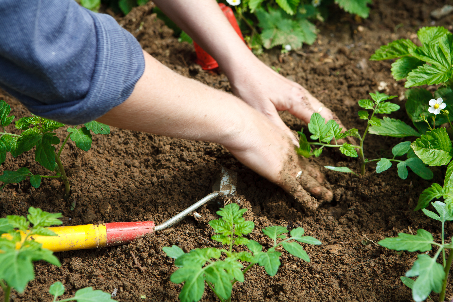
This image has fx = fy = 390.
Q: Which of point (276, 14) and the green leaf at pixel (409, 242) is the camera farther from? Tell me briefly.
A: Point (276, 14), I'd say.
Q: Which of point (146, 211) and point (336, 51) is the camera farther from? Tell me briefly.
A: Point (336, 51), I'd say.
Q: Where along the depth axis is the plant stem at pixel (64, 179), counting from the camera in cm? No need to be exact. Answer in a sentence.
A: The depth is 59 cm.
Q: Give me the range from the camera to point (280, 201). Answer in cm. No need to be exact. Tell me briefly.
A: 61 cm, roughly.
